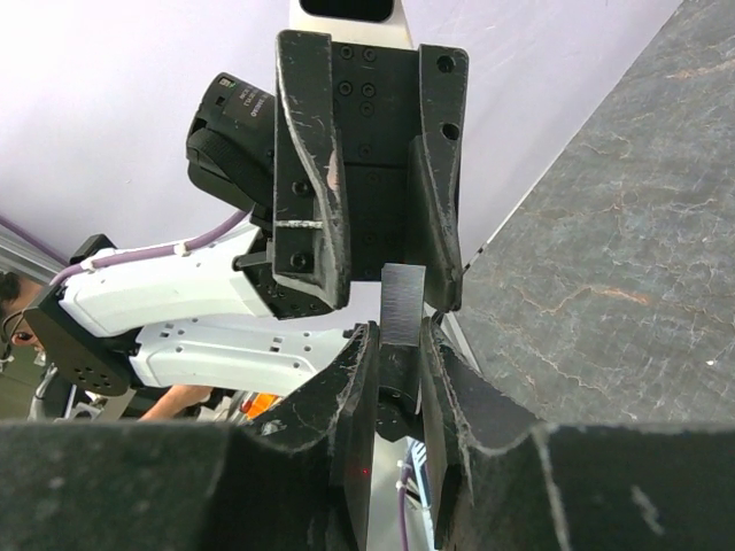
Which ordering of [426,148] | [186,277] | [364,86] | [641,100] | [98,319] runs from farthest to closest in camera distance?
[641,100] → [98,319] → [186,277] → [364,86] → [426,148]

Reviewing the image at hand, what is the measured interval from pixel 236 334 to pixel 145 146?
33.9 centimetres

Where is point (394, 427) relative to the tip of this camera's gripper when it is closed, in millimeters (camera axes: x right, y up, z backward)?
(16, -121, -302)

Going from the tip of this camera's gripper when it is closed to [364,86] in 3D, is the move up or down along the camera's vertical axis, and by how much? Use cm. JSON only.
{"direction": "up", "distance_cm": 9.5}

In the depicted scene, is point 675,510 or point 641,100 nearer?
point 675,510

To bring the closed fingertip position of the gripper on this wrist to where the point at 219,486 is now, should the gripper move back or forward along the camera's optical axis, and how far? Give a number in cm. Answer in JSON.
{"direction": "back", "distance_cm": 11.6}

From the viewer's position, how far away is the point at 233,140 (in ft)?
0.907

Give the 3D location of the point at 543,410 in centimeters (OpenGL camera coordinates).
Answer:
(15.5, -11.9, -42.5)

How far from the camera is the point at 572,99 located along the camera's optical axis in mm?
676

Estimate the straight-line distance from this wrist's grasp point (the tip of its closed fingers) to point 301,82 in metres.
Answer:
0.107

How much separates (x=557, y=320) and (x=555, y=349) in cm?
3.3

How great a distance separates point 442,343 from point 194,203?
63.6cm

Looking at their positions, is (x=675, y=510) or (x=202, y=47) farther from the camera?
(x=202, y=47)

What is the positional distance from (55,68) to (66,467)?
0.730 meters

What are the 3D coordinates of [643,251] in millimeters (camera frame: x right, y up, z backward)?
(242, 21, -416)

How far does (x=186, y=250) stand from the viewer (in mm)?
385

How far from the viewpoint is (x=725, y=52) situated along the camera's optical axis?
0.452 metres

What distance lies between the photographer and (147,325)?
46.6 cm

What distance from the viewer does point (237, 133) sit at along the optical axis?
27.5 cm

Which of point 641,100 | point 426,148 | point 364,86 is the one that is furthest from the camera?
point 641,100

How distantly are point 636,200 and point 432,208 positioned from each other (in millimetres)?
381

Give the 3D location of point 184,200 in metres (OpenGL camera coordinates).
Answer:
(-0.247, 0.102, -0.692)

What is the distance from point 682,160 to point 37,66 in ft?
2.356

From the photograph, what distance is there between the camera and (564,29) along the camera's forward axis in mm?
639

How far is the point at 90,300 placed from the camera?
410 millimetres

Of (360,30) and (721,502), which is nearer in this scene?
(721,502)

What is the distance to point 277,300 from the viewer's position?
356 mm
